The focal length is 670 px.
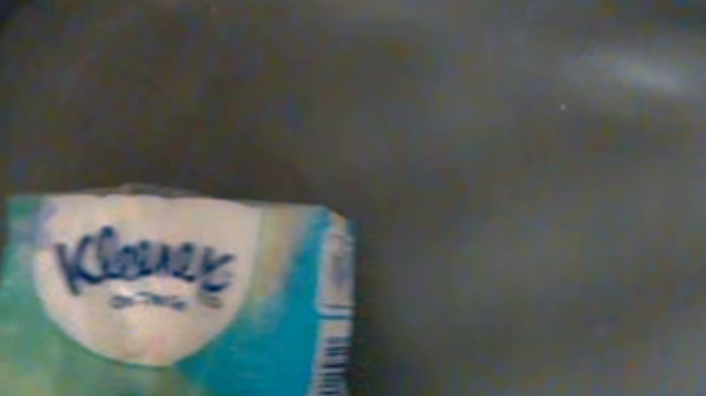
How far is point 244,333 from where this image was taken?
0.286 feet

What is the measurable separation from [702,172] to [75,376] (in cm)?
11.1

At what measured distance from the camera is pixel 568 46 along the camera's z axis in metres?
0.129

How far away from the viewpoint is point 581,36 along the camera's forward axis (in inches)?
5.04

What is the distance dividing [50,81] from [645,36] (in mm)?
110

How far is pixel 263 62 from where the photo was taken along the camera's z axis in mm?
129

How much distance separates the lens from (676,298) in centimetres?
12.0

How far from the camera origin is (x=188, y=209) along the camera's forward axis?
0.090m

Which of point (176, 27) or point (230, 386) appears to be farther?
point (176, 27)

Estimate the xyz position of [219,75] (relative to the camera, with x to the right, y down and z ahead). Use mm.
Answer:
(-26, -24, 128)

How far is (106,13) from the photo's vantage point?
0.128 meters

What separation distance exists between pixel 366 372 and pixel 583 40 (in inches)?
2.87

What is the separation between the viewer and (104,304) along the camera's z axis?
0.282 ft

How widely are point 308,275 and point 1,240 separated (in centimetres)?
6.4

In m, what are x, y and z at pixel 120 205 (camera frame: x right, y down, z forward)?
(-0.032, 0.001, 0.090)

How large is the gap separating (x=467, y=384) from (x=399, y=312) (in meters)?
0.017

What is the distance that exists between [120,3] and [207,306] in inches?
2.82

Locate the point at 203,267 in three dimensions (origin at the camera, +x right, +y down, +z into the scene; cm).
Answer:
(-2.0, 0.9, 8.8)

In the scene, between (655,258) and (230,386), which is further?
(655,258)

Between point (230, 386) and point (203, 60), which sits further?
point (203, 60)

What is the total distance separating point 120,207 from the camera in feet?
0.294
